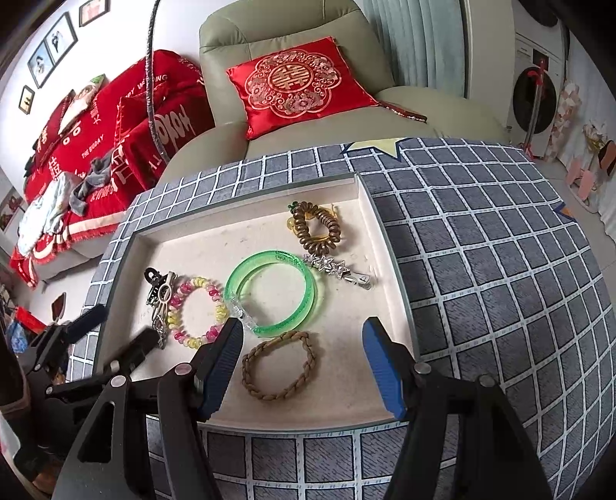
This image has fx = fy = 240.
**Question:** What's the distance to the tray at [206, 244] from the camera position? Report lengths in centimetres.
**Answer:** Close to 25.2 cm.

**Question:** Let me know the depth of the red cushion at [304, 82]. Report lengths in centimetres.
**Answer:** Around 57.6 cm.

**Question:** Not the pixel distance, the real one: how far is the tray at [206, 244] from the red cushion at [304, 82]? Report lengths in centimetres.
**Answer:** The distance is about 63.6 cm.

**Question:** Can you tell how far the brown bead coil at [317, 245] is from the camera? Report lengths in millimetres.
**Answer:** I'd estimate 203 mm.

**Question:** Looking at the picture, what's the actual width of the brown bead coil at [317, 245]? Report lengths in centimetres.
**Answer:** Somewhere near 4.1 cm.

